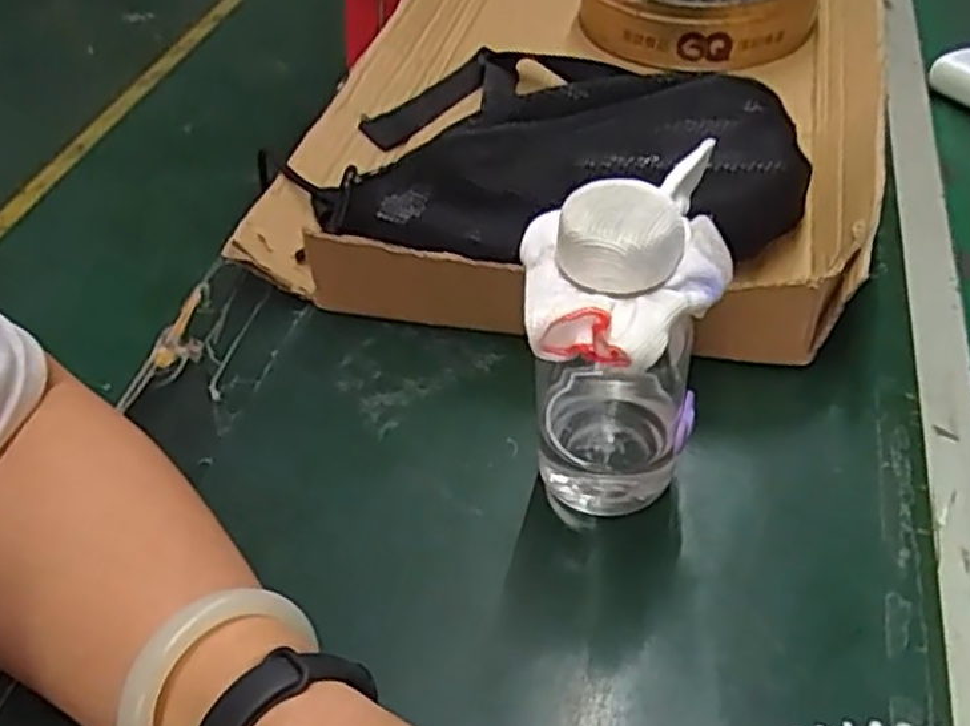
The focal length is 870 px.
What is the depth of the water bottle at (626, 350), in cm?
35.8
